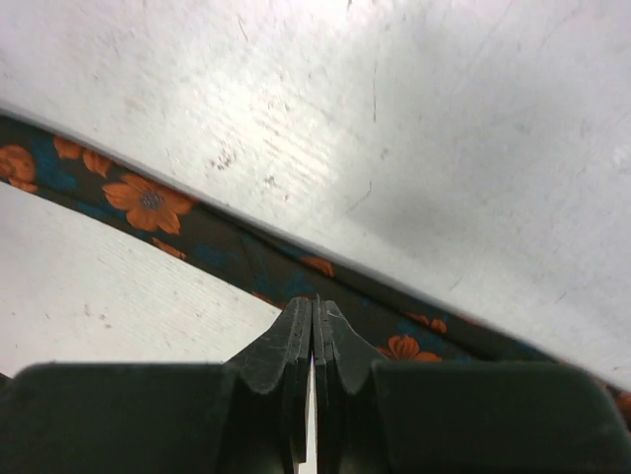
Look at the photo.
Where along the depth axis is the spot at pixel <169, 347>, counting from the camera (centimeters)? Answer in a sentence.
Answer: The z-distance from the camera to the spot at pixel <169, 347> is 26.3 cm.
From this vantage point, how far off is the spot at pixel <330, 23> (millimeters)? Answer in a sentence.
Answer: Along the camera's viewing axis, the spot at pixel <330, 23> is 160 mm out.
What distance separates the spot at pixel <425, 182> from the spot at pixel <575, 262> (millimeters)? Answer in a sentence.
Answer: The straight-line distance between the spot at pixel <425, 182> and the spot at pixel <575, 262> is 84 mm.
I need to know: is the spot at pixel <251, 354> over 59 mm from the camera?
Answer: yes
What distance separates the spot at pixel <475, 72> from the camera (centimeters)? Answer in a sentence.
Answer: From the viewpoint of this photo, the spot at pixel <475, 72> is 15.9 cm away.
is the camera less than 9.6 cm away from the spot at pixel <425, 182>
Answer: no
